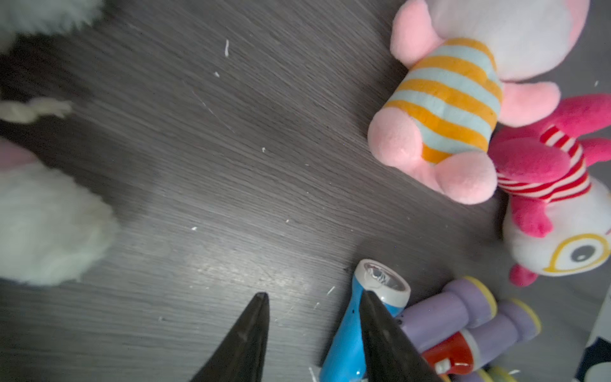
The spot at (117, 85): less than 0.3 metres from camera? yes
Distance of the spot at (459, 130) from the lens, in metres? 0.141 metres
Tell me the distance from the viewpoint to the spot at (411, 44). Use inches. 5.9 inches
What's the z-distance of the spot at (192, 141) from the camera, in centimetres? 14.3 centimetres
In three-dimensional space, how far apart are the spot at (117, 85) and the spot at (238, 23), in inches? 3.2 inches
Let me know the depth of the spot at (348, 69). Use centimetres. 17.6 centimetres
